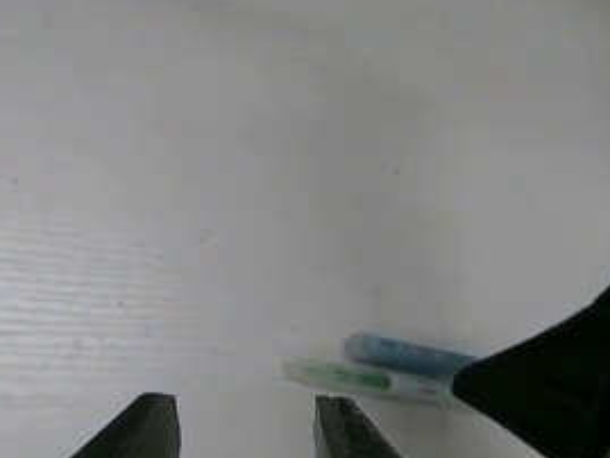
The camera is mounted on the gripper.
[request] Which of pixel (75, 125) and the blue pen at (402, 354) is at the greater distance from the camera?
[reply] the blue pen at (402, 354)
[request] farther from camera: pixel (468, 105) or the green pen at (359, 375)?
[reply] pixel (468, 105)
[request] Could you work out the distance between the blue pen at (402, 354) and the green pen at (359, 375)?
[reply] around 1.0in
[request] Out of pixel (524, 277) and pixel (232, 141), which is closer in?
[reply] pixel (232, 141)
